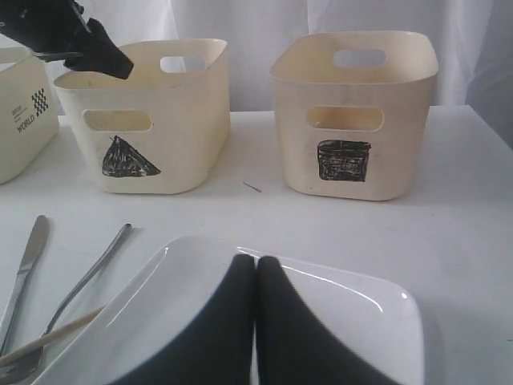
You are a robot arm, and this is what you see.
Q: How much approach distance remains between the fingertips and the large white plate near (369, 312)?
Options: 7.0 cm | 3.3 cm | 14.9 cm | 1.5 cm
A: 14.9 cm
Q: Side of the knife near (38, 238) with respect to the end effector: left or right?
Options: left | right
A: left
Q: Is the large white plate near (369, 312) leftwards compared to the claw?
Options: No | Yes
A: No
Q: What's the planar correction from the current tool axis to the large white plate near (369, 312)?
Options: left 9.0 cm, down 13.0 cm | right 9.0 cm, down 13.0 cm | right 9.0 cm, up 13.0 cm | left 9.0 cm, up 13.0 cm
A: right 9.0 cm, down 13.0 cm
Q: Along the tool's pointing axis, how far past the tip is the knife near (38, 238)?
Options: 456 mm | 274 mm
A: 274 mm
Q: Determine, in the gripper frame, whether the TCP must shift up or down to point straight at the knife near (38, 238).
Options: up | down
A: down
